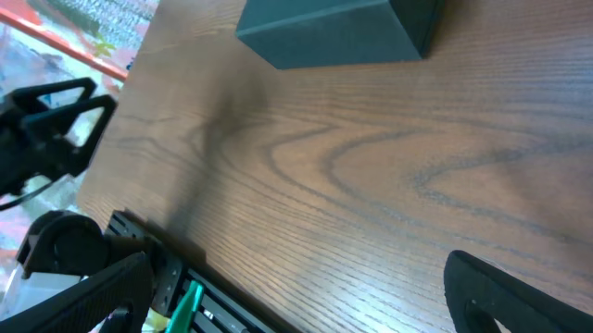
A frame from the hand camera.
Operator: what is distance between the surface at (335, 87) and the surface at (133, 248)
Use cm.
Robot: 34.0
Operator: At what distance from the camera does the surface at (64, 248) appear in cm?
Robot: 33.1
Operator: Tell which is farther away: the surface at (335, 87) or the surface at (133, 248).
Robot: surface at (133, 248)
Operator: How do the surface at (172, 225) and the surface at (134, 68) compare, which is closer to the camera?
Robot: surface at (172, 225)
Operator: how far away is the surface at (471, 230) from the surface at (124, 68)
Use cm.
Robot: 123.5
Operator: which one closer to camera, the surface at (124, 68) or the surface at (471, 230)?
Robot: surface at (471, 230)
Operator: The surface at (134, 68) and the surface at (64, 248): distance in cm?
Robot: 66.8
